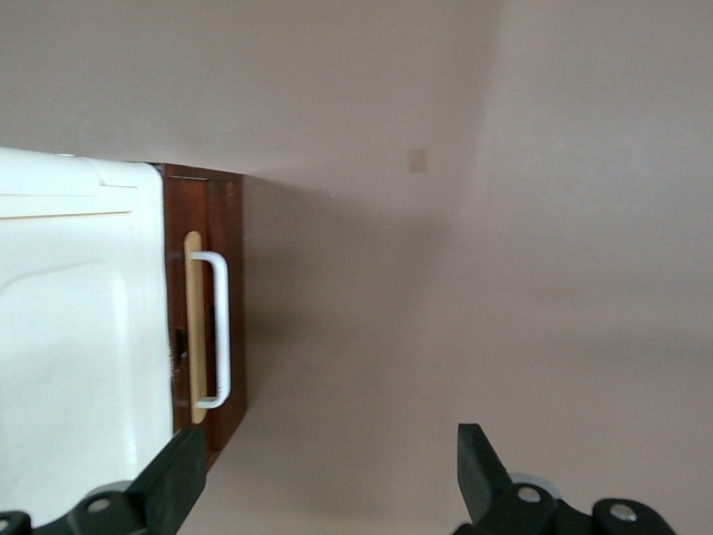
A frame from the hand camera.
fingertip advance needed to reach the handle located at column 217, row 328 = 27.9 centimetres
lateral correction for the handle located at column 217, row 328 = left
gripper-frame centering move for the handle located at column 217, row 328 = left by 13.3 centimetres, then down by 5.1 centimetres
